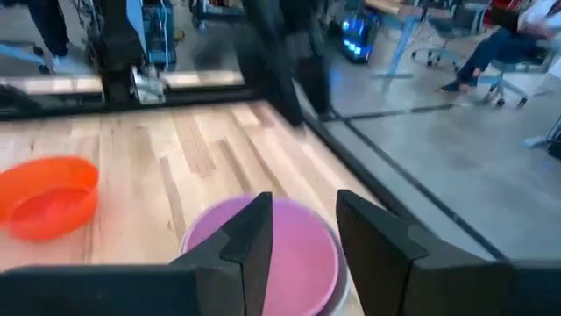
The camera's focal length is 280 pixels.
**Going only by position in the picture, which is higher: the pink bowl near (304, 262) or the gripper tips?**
the gripper tips

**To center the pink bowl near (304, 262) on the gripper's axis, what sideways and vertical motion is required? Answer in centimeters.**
1.5 cm to the right, 15.3 cm down

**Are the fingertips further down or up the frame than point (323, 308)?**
up

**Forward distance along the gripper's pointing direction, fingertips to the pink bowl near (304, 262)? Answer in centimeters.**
14.5 cm

